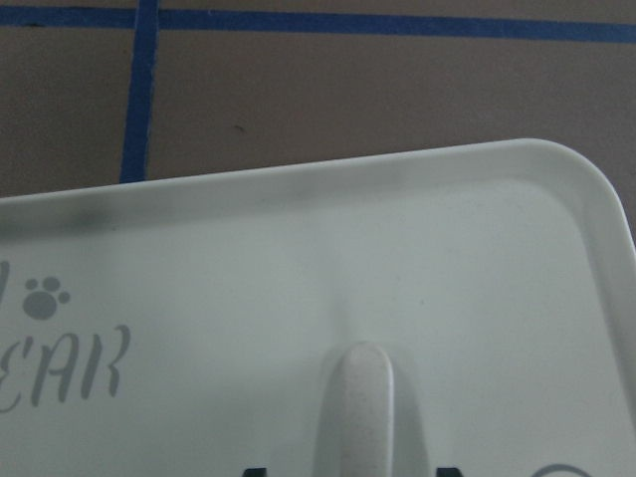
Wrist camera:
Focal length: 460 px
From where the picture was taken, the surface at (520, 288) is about 0.17 meters away.
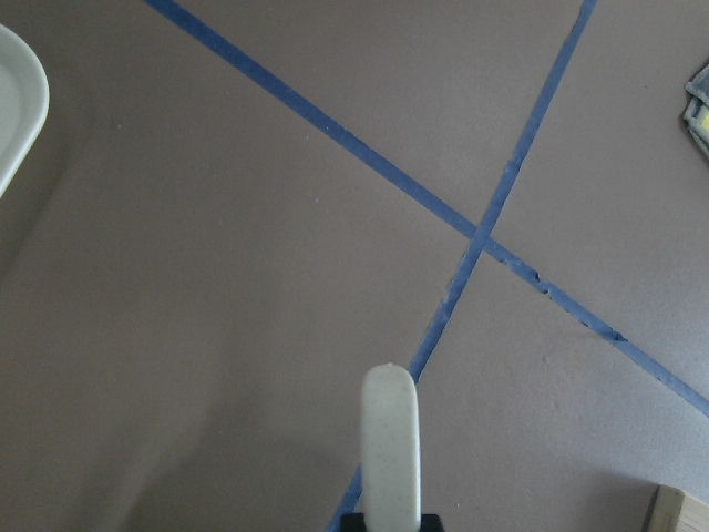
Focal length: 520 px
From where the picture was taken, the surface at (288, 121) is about 0.28 meters away.
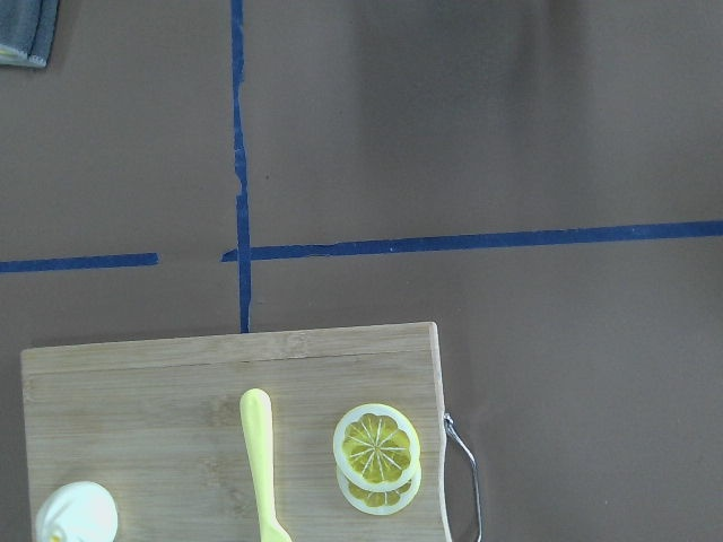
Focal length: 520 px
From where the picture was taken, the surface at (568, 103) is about 0.36 meters away.
